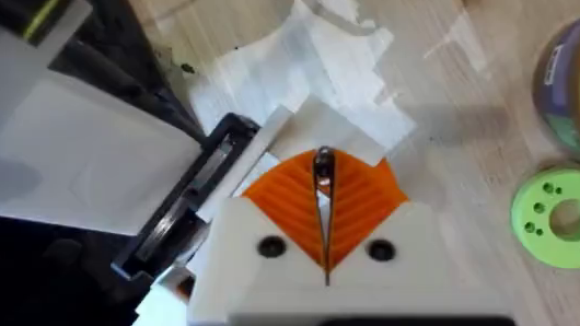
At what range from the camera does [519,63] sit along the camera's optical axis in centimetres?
34.4

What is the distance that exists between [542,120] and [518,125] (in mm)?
21

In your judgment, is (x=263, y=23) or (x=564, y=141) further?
(x=263, y=23)

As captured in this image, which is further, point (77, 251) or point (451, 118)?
point (77, 251)

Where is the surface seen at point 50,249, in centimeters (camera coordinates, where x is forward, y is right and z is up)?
(161.1, -91.1, -33.1)

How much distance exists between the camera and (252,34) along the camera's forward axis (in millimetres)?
387

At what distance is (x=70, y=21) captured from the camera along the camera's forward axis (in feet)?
0.419

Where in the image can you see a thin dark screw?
[323, 162]

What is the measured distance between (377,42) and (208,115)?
0.591 ft

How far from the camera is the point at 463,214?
37.1cm

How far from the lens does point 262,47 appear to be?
387 millimetres

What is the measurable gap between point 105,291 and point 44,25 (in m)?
1.682

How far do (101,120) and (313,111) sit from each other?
0.334 ft

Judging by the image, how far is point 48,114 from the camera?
14.2 centimetres

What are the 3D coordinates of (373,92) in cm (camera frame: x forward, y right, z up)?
(37.2, 7.9, 6.7)

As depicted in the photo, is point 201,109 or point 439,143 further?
point 201,109

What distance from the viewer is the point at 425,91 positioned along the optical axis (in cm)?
36.3

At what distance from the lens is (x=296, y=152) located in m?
0.211
